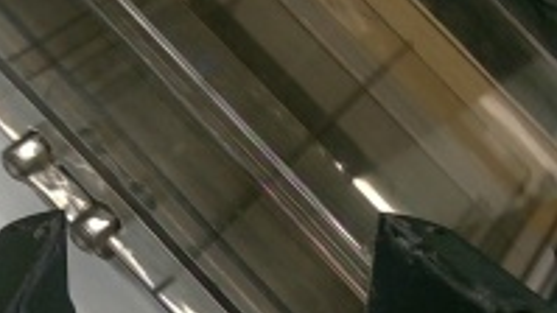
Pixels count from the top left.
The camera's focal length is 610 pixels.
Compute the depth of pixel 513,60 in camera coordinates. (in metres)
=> 0.246 meters.
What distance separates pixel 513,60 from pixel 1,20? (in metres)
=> 0.182 meters.
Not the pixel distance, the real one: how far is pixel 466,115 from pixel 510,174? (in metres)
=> 0.029 meters.
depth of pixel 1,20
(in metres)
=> 0.187 meters.
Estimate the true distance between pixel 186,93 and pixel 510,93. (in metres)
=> 0.142 meters.
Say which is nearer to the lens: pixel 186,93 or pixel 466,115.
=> Pixel 186,93.
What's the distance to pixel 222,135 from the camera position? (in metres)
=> 0.156 meters.
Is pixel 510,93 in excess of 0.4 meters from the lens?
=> No.
